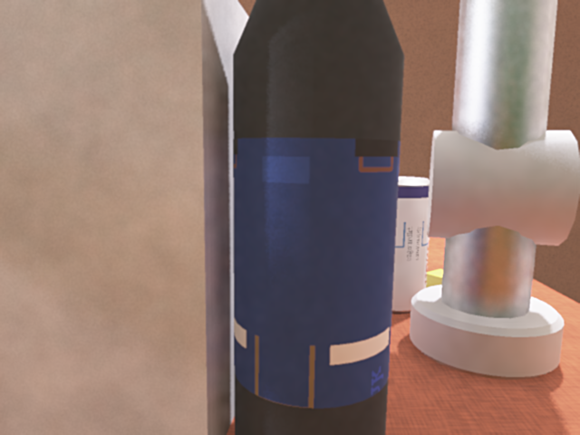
In this photo, of pixel [194, 384] and pixel [484, 381], the more distant one is pixel [484, 381].
The distance from the camera to pixel [280, 301] is 0.179 meters.
The distance between the lens and pixel [179, 338] is 0.187 meters.
The estimated depth of pixel [519, 42] from the camera is 0.278 meters.
